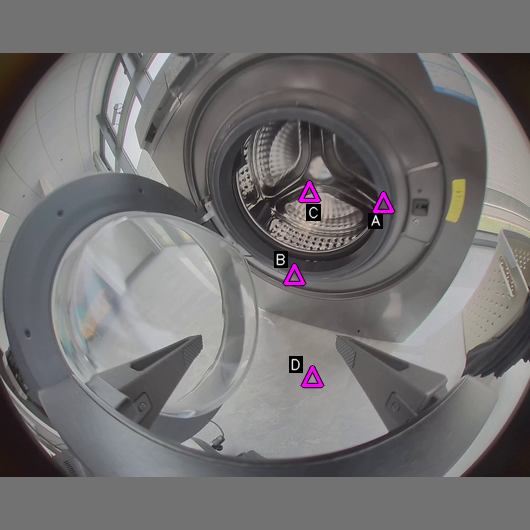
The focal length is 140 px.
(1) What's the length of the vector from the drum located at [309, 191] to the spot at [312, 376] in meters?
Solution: About 0.625 meters
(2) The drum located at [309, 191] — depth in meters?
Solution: About 0.448 meters
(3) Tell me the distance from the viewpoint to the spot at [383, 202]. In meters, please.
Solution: About 0.136 meters
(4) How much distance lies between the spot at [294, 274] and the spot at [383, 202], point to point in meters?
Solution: About 0.234 meters
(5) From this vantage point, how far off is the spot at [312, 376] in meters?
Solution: About 0.387 meters
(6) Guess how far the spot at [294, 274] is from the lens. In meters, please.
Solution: About 0.333 meters
